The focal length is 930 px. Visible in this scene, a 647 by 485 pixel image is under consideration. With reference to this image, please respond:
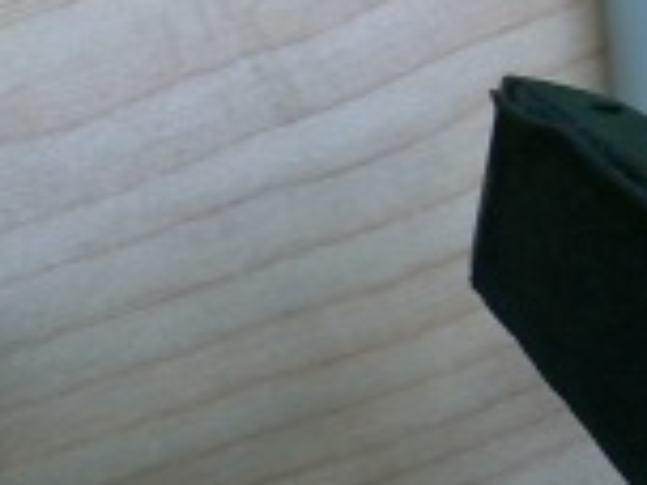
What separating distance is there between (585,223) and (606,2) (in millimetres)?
69

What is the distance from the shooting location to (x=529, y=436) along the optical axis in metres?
0.13

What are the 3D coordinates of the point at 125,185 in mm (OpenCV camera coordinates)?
(-28, -8, 128)

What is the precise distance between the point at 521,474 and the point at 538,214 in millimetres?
42

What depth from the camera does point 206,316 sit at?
0.408 feet

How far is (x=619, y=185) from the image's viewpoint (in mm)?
87

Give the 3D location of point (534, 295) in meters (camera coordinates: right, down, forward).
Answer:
(0.020, 0.005, 0.101)

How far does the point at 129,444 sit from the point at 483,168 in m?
0.06

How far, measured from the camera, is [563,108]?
9.7 cm

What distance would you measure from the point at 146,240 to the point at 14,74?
0.03 m

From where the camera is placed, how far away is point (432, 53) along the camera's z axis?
0.474 ft

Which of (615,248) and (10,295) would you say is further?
(10,295)

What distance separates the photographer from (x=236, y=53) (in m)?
0.14

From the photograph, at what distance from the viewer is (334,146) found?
5.35 inches

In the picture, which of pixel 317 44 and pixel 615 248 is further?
pixel 317 44

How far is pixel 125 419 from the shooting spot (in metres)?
0.12

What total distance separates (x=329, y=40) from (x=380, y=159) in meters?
0.02

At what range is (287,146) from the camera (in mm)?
135

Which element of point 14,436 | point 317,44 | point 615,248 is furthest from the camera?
point 317,44

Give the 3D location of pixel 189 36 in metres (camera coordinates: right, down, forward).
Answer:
(-0.020, -0.031, 0.137)

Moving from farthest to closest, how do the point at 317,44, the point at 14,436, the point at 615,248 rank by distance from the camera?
the point at 317,44 > the point at 14,436 > the point at 615,248

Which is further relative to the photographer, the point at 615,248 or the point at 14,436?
the point at 14,436
